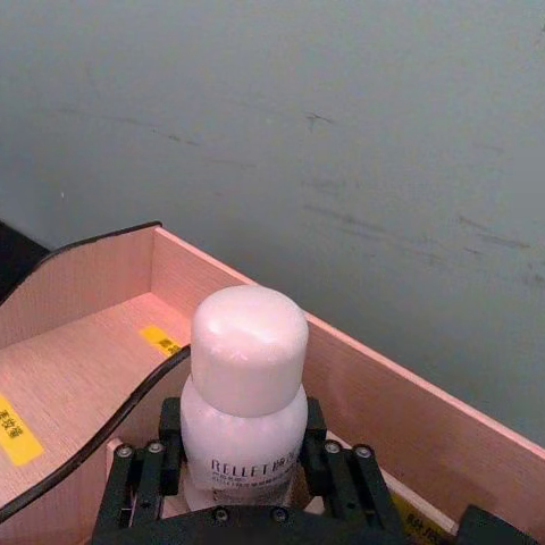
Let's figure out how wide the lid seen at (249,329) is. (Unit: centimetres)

About 3.2 centimetres across.

